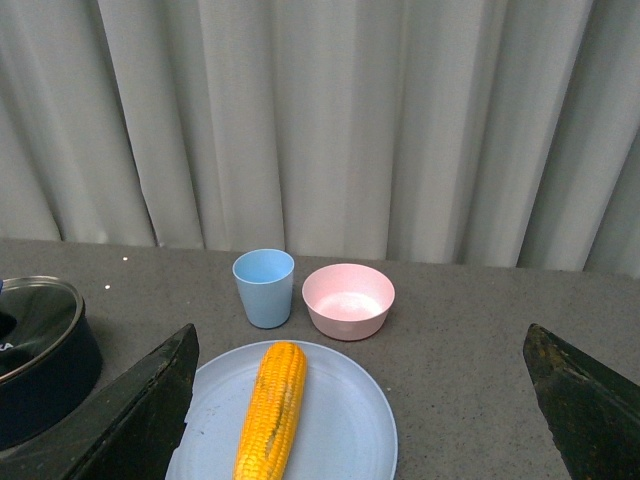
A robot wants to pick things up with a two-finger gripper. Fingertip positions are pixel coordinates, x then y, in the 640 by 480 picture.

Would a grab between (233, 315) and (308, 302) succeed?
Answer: No

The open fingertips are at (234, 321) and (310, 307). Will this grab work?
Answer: No

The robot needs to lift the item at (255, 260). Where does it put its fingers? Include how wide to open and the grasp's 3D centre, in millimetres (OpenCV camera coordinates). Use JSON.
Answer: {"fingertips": [[230, 287], [300, 280]], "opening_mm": 90, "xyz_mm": [-70, 51, 512]}

